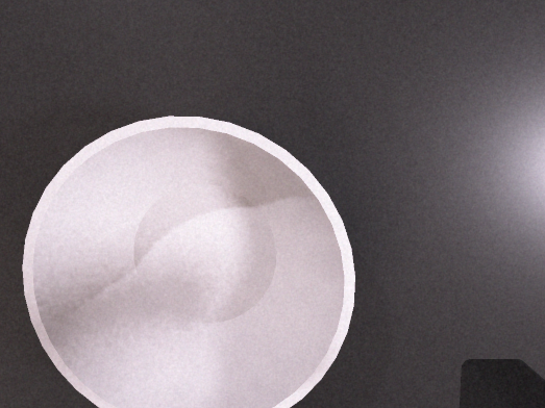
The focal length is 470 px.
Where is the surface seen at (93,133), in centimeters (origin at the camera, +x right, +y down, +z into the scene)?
(-6.2, -2.5, 16.2)

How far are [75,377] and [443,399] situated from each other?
129 mm

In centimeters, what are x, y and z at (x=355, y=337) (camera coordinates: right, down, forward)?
(3.0, 4.9, 17.3)

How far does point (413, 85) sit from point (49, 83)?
4.85 inches

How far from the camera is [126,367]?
154 mm

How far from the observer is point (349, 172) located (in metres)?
0.16

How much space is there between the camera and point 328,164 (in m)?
0.16

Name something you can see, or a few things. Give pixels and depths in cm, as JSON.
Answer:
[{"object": "bowl", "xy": [189, 276], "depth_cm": 16.6}]

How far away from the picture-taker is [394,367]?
0.572 ft

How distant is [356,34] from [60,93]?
0.335 feet

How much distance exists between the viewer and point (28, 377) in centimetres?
17.9

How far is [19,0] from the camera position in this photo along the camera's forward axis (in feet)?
0.51

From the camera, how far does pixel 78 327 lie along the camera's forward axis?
150 millimetres

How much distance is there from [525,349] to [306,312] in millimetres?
84

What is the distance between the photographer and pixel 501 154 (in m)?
0.16
